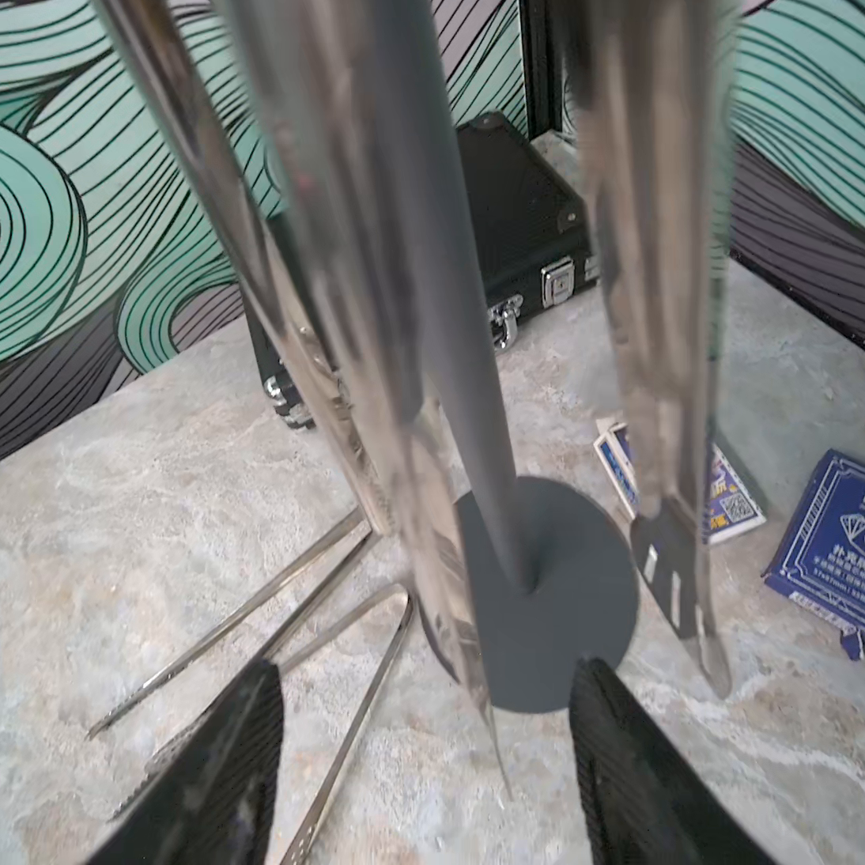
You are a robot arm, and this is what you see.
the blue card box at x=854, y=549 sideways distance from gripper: 10.1 in to the right
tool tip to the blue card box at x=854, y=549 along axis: 7.1 in
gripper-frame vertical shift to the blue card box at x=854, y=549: 5.2 in down
